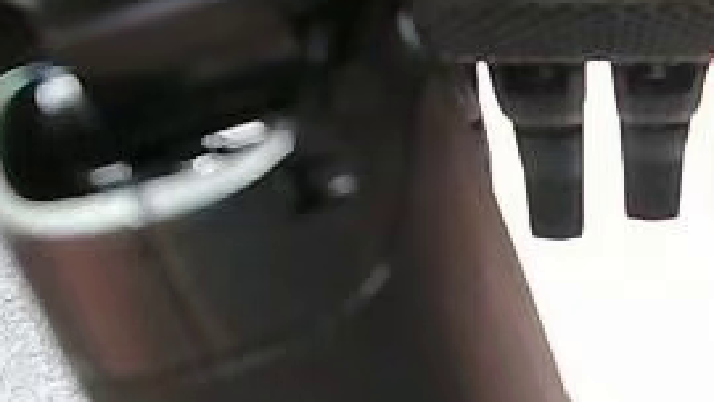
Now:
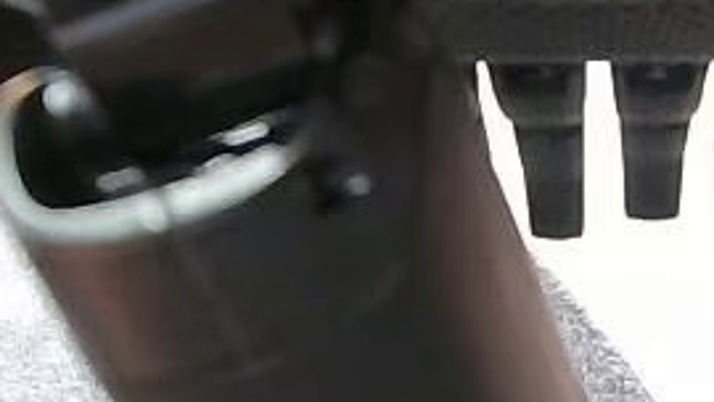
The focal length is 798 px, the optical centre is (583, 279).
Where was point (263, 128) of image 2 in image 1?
moved
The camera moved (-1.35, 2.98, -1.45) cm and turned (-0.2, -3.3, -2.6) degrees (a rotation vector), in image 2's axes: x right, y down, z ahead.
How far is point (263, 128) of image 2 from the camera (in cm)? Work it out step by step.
Same point in image 1: it moved, so can't triangulate
Depth ~ 8.4 cm
